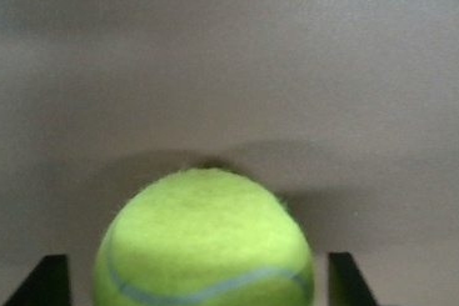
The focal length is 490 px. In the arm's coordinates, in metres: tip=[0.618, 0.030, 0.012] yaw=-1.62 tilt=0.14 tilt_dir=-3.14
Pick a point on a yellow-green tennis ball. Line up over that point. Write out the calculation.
Yellow-green tennis ball: at (203, 277)
Spot straight below the gripper: (198, 267)
Offset right in the picture ≈ 0.004 m
Offset up in the picture ≈ 0.025 m (measured parallel to the ground, though from here the point appears below the landing spot)
Picture right, in the arm's axes = (cos(yaw), sin(yaw)) = (cos(-1.62), sin(-1.62)) = (-0.049, -0.999)
Picture up, in the arm's axes = (-sin(yaw), cos(yaw)) = (0.999, -0.049)
Move = offset right · picture right + offset up · picture up = 0.004 · (-0.049, -0.999) + 0.025 · (0.999, -0.049) = (0.025, -0.005) m
New position = tip + move = (0.618, 0.030) + (0.025, -0.005) = (0.643, 0.025) m
Distance to move = √(0.025² + (-0.005)²) = 0.025 m
Lined up already (within 0.02 m)? 0.025 ≥ 0.02, so no
